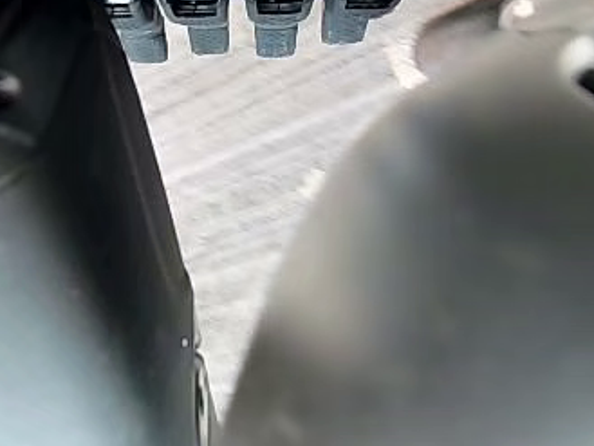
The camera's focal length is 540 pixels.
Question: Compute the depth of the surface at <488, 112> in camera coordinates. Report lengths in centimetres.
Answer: 10.2 cm

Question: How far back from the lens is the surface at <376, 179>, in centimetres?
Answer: 9.7 cm

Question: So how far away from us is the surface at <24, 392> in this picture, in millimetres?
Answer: 56 mm

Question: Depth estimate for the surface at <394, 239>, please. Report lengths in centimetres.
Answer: 8.8 cm

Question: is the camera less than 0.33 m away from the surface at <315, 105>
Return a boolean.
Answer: false

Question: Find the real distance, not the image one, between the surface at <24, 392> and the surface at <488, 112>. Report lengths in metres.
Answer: 0.086 m

